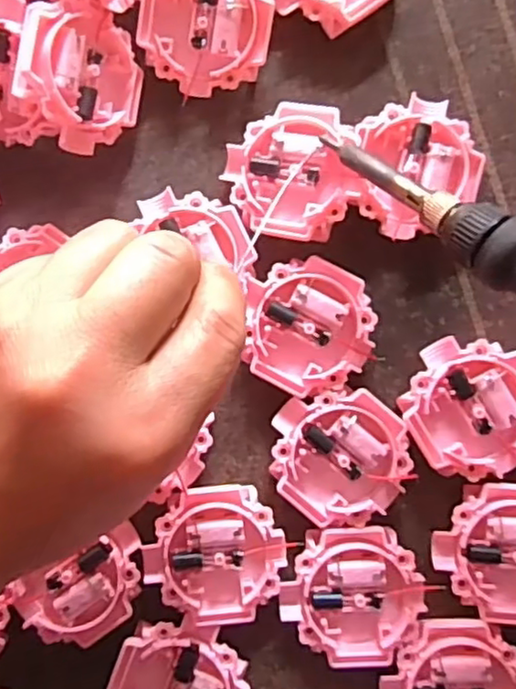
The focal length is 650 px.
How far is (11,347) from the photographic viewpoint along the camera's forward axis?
0.162 metres

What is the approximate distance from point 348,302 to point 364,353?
0.073 feet

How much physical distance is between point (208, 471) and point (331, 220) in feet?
0.371

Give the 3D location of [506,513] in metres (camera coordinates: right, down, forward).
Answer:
(0.096, 0.065, 0.263)

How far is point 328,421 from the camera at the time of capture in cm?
25.9

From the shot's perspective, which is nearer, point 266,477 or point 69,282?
point 69,282

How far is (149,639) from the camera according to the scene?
0.255 metres

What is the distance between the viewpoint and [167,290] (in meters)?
0.171

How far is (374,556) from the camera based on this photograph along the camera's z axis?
26.1 cm

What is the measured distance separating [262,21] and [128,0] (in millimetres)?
54

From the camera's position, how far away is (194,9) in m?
0.254

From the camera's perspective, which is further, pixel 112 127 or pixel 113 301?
pixel 112 127

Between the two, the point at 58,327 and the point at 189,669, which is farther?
the point at 189,669

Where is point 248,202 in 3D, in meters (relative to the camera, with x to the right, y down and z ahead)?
(-0.004, -0.057, 0.258)

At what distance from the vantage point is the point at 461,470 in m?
0.262

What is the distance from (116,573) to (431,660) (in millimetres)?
125

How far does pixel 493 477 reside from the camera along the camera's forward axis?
0.261 meters

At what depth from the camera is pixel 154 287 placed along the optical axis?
0.168 meters

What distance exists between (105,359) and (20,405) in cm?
2.4

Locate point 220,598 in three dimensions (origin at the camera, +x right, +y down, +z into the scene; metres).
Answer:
(-0.016, 0.102, 0.264)

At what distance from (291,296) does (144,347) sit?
100mm
